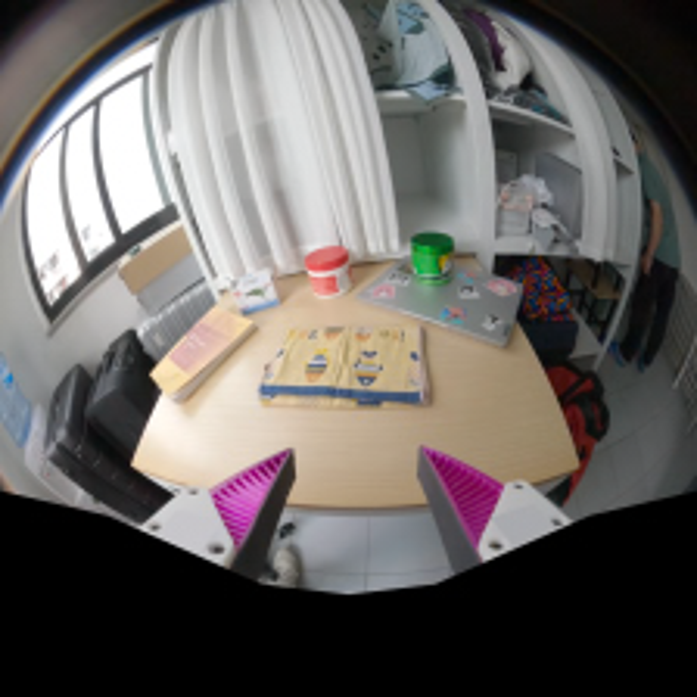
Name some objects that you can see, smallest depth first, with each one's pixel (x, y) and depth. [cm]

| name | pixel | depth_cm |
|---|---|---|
| folded yellow cloth | [325, 365] | 43.6 |
| silver laptop | [486, 306] | 45.7 |
| green plastic container | [430, 250] | 48.8 |
| yellow book | [222, 331] | 54.3 |
| white jar with red lid | [328, 269] | 54.7 |
| cardboard box | [166, 250] | 75.0 |

